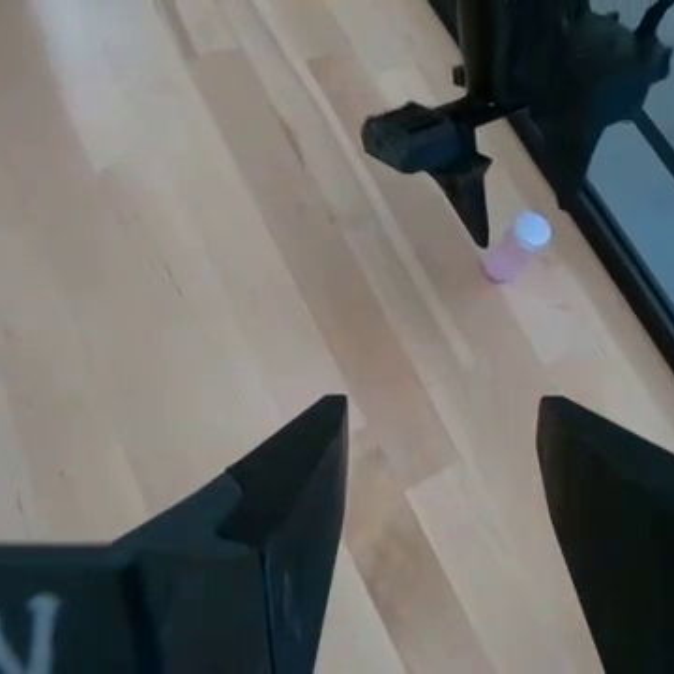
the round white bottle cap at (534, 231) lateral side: right
